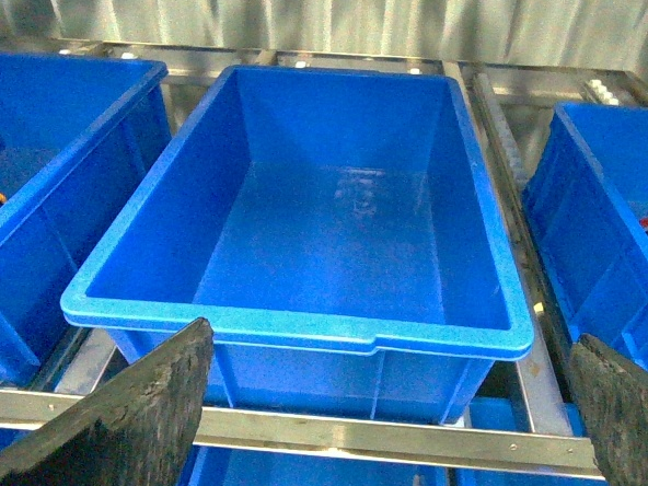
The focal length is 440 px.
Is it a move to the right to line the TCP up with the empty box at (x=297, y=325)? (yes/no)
no
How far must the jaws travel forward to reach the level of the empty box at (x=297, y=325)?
0.157 m from the fingertips.
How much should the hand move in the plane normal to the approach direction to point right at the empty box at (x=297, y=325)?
You'd move 0.045 m left and 0.132 m down.
